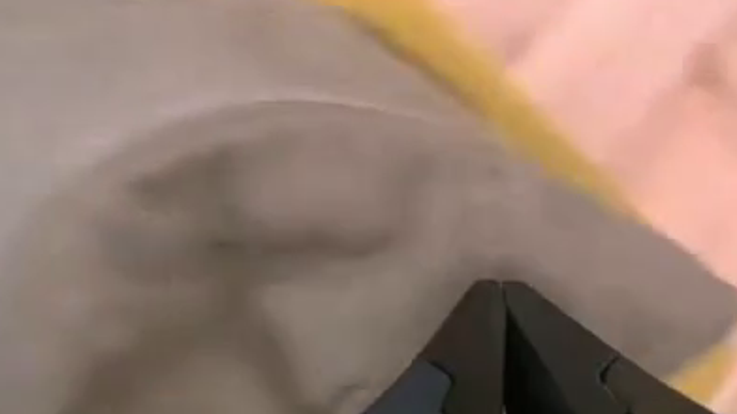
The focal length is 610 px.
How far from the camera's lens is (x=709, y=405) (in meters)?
0.204

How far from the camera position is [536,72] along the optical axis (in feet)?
0.666

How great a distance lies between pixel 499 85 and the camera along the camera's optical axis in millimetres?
204

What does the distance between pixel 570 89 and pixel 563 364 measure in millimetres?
152

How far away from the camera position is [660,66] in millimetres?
199

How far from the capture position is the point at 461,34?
0.205 meters

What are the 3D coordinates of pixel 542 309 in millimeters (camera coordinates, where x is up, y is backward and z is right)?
(-15, -89, 26)

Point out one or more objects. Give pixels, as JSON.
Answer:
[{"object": "beige hat", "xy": [217, 185]}]

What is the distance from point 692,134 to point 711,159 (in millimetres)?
11

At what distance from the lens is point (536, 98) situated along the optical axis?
204 millimetres

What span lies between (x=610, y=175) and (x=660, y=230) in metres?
0.027

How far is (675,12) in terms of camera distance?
7.75 inches

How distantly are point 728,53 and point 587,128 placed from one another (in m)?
0.056

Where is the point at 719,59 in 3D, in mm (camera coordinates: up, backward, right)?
(51, -196, 121)

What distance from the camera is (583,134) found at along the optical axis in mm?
203
